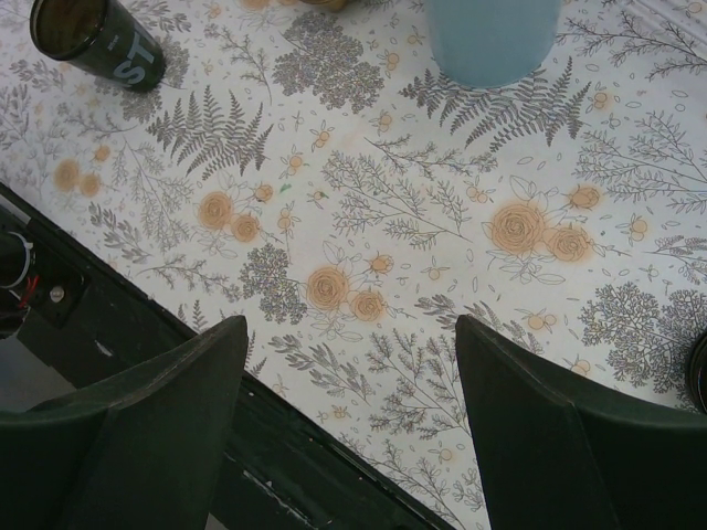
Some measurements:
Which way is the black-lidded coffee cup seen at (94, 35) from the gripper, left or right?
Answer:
Left
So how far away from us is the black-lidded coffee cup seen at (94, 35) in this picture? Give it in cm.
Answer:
39.0 cm
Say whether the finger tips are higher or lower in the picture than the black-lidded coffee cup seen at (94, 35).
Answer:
Lower
